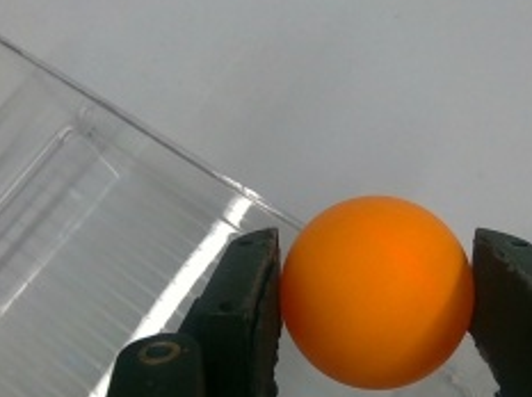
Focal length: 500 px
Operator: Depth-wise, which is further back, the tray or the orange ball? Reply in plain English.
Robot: The farther one is the tray.
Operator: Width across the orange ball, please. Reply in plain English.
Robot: I'd say 3.4 cm.
